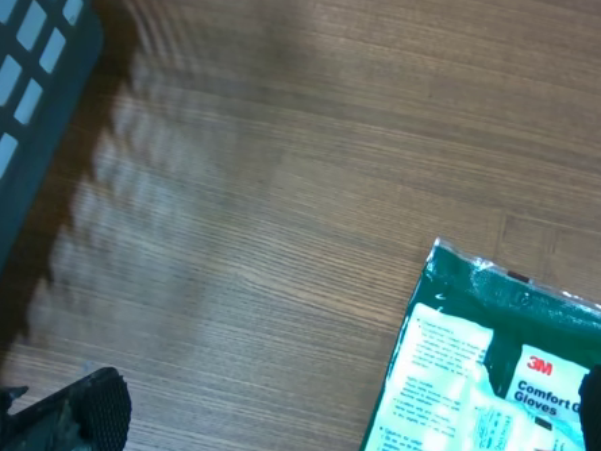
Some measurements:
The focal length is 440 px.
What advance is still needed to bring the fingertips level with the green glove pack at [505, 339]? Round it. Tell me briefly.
15 cm from the fingertips.

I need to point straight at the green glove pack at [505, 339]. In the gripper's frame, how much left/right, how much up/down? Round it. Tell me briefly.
Move 9 cm right and 11 cm down.

